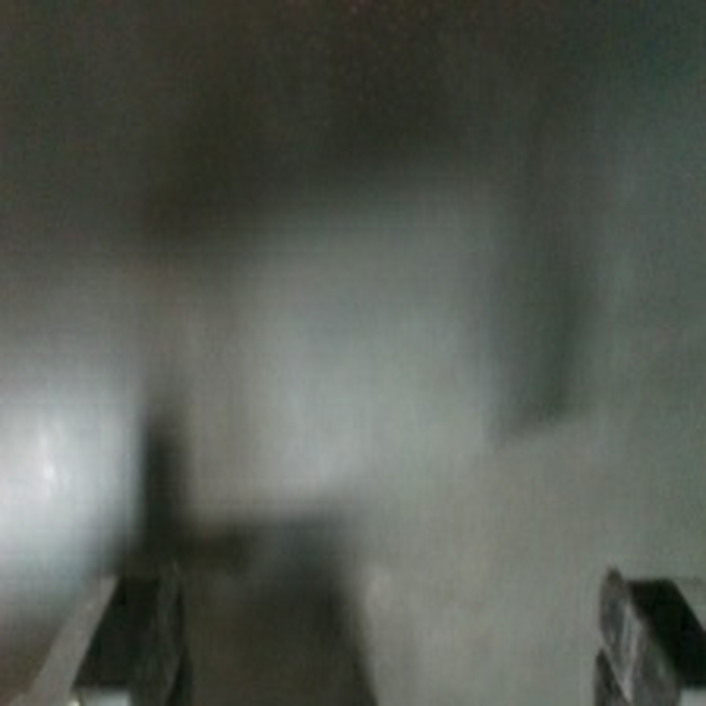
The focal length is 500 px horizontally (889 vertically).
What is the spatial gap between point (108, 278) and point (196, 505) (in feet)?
0.089

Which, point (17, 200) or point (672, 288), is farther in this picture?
point (672, 288)

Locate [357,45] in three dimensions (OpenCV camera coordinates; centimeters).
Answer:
(0.0, -2.6, 7.6)

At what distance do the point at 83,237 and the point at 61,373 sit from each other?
0.55 inches

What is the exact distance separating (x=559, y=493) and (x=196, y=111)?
81mm

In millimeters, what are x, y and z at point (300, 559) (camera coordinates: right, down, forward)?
(-11, 23, 97)

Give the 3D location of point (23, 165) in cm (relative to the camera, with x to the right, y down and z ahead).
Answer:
(-4.9, -1.5, 7.3)

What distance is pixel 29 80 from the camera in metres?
0.070

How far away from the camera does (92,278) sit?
0.078 metres

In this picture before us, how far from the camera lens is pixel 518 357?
9.4 cm

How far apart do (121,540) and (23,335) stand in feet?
0.083

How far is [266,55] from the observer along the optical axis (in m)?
0.075

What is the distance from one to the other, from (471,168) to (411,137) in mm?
11

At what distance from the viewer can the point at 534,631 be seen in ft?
0.365

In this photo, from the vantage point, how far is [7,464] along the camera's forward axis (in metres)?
0.083

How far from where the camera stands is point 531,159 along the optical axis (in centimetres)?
8.5

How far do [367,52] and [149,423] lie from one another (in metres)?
0.050

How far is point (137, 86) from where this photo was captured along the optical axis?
73mm

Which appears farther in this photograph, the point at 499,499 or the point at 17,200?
the point at 499,499

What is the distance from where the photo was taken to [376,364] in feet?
0.294
